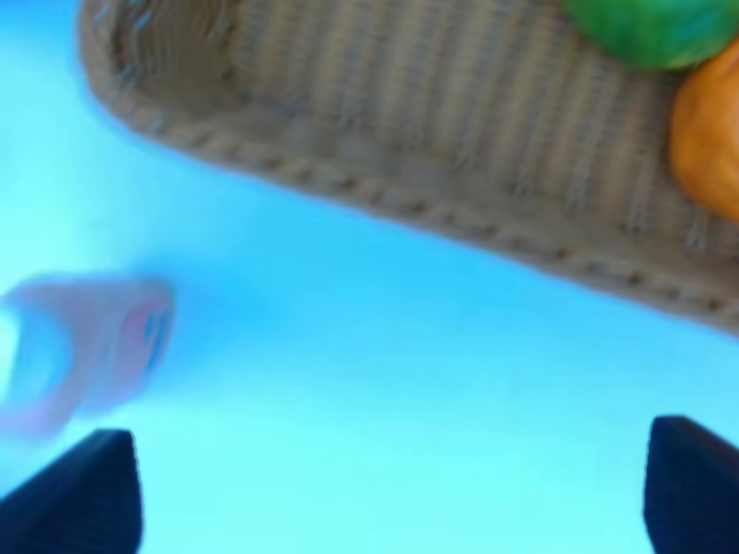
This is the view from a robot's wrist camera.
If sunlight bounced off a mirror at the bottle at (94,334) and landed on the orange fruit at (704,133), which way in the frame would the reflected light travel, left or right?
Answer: Right.
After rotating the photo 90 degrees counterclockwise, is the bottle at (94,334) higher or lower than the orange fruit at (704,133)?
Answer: Lower.
